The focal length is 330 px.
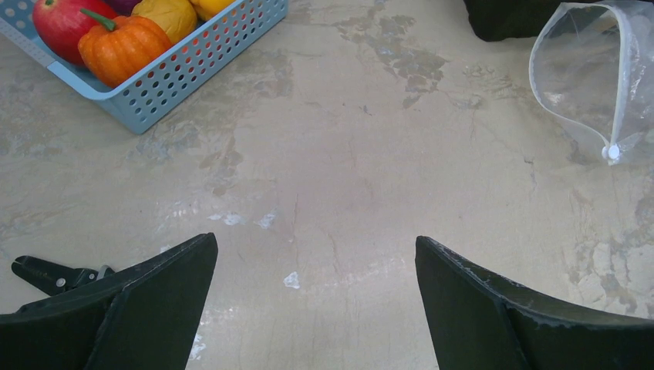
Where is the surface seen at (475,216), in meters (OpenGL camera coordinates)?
(0.174, -0.037, -0.400)

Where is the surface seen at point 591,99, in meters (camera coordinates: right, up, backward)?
(0.397, 0.133, -0.500)

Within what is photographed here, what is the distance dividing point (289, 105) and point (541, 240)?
1.156 feet

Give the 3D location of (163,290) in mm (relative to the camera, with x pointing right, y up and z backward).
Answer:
(-51, -31, -100)

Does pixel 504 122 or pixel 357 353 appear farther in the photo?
pixel 504 122

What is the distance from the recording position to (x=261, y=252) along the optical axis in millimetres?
349

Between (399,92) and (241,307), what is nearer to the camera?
(241,307)

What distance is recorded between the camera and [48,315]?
0.202 feet

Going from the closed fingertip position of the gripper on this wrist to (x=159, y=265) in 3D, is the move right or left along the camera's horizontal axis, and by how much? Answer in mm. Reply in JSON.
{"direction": "left", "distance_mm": 46}

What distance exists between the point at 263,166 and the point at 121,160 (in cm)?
15.5

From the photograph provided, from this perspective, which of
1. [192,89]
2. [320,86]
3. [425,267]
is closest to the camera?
[425,267]

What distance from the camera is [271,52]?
450 millimetres

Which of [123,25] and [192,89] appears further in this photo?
[192,89]

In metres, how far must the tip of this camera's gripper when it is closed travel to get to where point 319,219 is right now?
0.22

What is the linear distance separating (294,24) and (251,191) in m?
0.26

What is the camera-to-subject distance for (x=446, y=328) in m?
0.11

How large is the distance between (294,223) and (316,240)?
0.101 feet

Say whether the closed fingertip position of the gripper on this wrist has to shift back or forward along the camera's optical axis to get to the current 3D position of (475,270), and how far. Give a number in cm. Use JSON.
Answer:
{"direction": "back", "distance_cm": 4.8}

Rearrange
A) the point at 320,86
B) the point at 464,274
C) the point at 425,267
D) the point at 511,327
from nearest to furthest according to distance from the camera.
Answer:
the point at 511,327, the point at 464,274, the point at 425,267, the point at 320,86

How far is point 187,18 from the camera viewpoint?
39.7 cm

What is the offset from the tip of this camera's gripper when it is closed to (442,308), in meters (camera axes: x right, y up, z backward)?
(0.045, -0.017, 0.036)

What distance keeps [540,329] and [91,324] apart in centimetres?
9.0

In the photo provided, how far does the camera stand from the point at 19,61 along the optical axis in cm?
39.2

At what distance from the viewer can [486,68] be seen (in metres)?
0.49

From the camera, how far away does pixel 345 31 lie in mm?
483

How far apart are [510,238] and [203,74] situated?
0.42 m

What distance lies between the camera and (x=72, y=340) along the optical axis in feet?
0.21
